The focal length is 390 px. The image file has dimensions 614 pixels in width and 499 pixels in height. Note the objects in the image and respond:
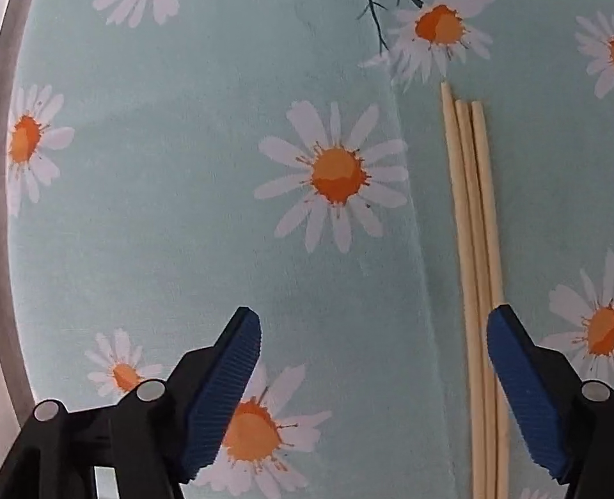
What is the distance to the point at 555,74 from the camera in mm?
132

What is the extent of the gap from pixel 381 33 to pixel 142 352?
0.157m

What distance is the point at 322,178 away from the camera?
0.139 meters

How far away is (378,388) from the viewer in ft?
0.457

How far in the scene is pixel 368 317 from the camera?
139 mm

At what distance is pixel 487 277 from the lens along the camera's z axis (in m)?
0.135

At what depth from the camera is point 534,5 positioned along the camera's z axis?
5.19 inches

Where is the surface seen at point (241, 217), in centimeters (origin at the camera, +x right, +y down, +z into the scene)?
(-2.4, -1.1, 14.1)

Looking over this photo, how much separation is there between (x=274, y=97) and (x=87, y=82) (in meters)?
0.088

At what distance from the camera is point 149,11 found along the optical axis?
0.142 metres

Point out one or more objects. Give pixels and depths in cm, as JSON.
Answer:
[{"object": "daisy tablecloth", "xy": [222, 92], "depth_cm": 14.1}]

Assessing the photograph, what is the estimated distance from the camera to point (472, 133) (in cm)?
13.5

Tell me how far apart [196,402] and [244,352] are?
1.16 inches

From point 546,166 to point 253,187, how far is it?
0.376ft

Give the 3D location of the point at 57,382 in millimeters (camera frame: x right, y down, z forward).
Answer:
(-117, 62, 148)
